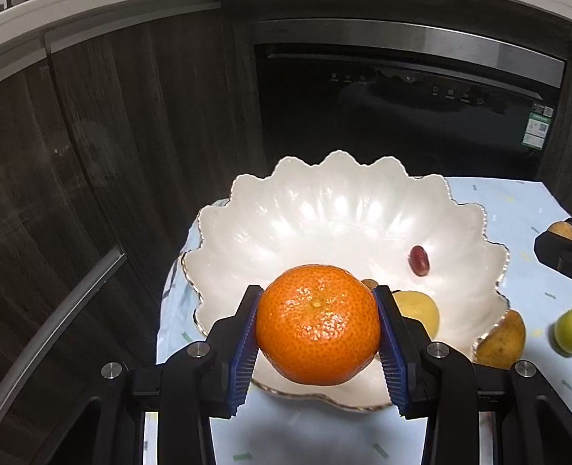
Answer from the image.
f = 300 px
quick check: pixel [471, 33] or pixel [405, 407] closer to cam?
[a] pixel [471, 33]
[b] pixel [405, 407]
b
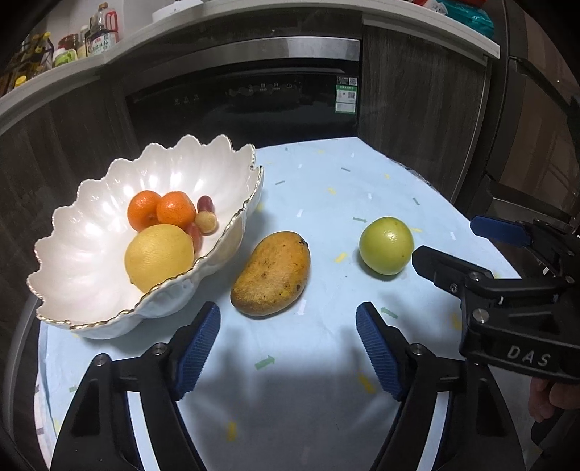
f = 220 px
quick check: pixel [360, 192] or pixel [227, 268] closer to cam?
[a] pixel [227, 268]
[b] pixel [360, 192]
a
